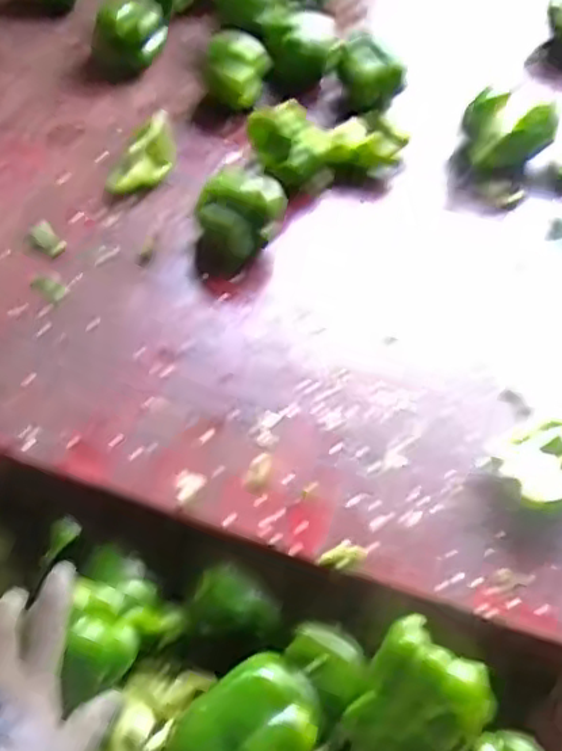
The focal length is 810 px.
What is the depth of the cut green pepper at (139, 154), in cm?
79.7
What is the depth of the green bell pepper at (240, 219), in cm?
71.5
